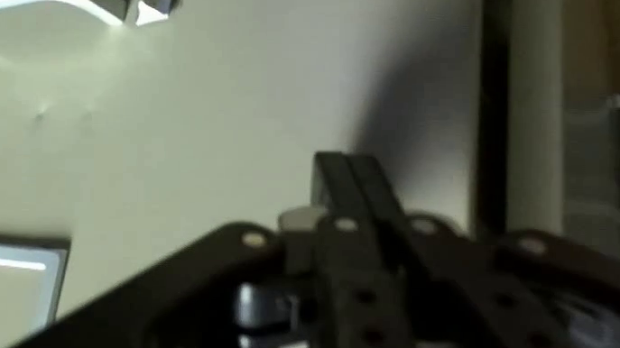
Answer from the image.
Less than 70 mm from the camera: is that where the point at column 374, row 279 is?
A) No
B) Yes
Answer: A
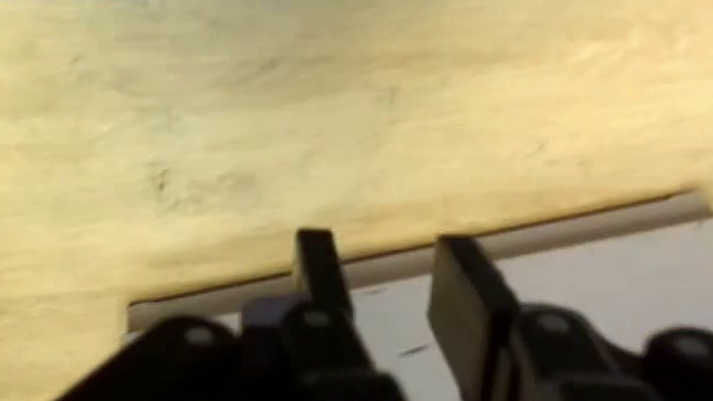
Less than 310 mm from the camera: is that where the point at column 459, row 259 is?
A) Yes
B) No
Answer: A
